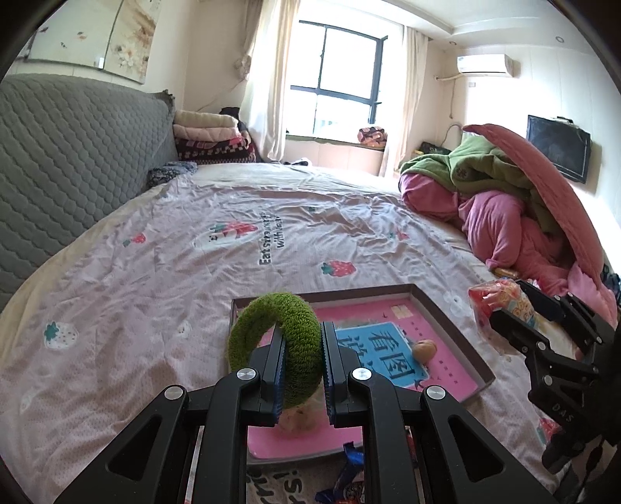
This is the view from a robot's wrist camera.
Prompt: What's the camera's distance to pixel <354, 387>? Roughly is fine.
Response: It's 0.08 metres away.

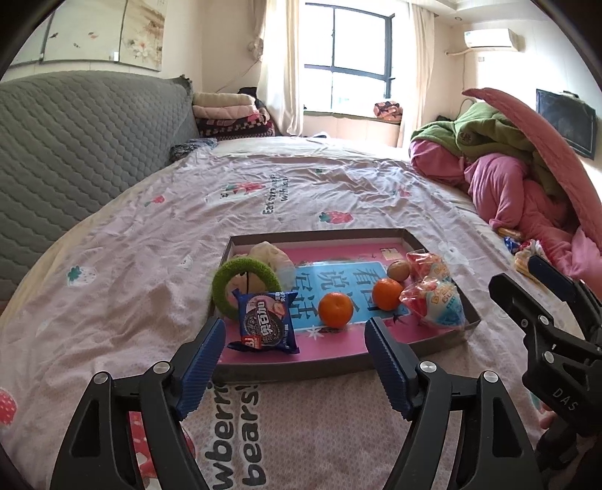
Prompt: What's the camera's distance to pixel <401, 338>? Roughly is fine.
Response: It's 0.23 metres away.

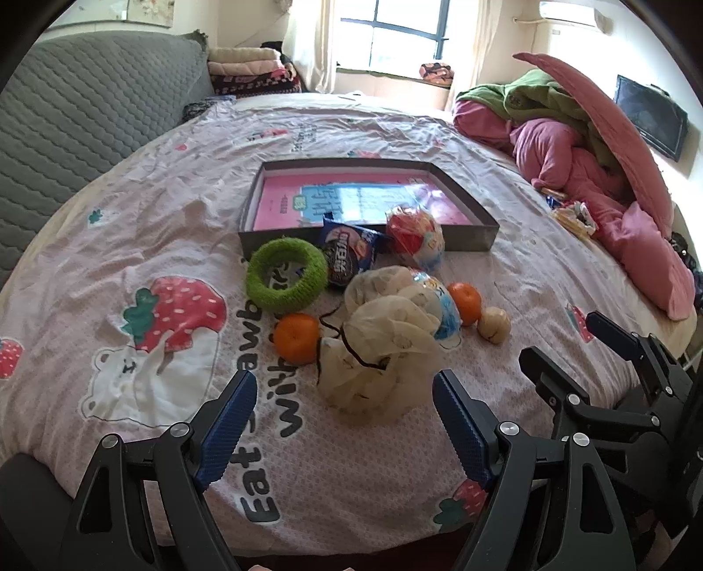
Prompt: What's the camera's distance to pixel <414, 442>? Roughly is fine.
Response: It's 0.16 metres away.

